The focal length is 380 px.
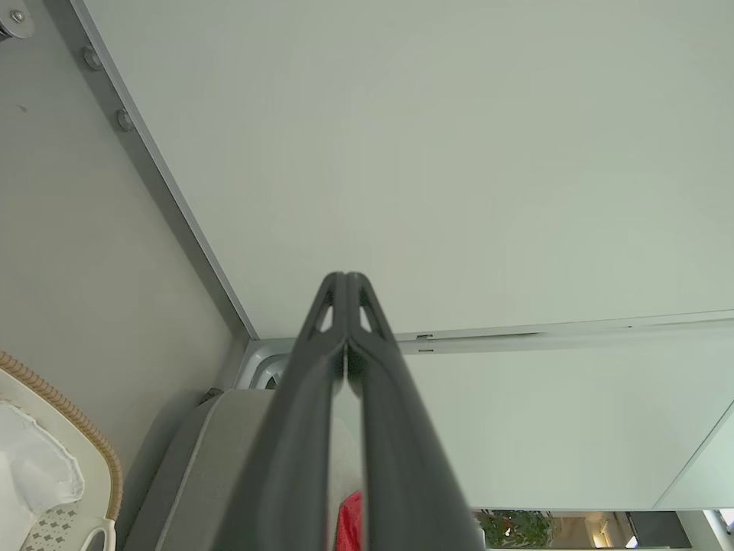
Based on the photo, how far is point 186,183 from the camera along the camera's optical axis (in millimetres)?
633

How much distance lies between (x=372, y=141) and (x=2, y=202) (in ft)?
1.651

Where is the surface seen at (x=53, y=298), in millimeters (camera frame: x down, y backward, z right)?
(33, -470, -430)

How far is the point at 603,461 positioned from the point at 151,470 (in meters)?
1.201

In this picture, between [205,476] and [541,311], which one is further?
[541,311]

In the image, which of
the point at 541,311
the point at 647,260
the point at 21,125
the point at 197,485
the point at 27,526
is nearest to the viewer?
the point at 27,526

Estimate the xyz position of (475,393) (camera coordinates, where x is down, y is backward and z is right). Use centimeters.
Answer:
(29.5, -96.7, 27.0)

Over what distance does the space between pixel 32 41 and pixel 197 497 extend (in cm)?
70.0

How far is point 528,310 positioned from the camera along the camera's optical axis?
0.781 m

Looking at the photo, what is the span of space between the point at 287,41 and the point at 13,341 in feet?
1.718

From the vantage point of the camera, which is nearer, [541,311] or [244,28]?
[244,28]

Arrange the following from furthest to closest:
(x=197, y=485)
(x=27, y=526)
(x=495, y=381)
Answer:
(x=495, y=381) > (x=197, y=485) > (x=27, y=526)

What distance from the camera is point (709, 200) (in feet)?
1.969

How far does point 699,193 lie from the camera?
59.3 cm

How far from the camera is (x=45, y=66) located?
1.548ft

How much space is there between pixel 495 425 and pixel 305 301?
646 millimetres

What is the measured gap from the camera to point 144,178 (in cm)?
66.0

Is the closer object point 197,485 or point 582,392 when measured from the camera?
point 197,485

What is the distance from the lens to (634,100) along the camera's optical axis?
0.514 meters

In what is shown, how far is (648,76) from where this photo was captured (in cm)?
49.3

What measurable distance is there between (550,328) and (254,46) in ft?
2.477

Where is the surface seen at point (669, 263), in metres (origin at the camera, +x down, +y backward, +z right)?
(-0.021, -0.680, 0.528)

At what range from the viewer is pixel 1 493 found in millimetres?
346
